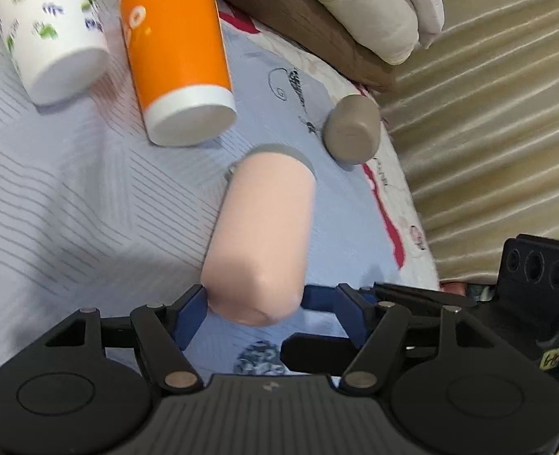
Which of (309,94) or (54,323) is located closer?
(54,323)

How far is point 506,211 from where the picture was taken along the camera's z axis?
80.4 cm

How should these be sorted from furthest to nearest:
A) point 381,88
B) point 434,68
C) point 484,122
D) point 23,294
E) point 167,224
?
point 434,68 → point 484,122 → point 381,88 → point 167,224 → point 23,294

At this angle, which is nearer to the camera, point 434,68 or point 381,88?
point 381,88

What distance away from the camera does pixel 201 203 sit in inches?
8.15

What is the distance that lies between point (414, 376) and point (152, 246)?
15.2 cm

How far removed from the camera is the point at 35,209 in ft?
0.372

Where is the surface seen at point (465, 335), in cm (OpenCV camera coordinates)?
(6.0, 3.5, 8.0)

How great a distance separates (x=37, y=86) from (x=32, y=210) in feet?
0.210

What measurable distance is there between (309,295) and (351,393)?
5.56 inches

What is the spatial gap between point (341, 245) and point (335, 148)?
13.3 cm

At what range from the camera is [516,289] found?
163mm

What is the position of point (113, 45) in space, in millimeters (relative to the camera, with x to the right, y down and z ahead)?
(-123, -136, 174)

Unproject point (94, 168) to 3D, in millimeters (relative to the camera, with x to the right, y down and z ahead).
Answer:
(-104, -33, 148)

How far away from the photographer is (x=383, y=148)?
74.2 cm

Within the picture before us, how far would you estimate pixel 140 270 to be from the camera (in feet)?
0.510

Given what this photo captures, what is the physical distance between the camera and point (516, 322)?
0.149m

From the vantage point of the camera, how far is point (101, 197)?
14.8cm

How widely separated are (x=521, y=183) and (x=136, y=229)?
42.93 inches

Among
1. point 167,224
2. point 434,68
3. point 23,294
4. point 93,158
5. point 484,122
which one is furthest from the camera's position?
point 434,68

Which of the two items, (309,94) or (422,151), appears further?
(422,151)

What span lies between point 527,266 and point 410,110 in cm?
112.4

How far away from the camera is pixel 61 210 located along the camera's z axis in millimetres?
125
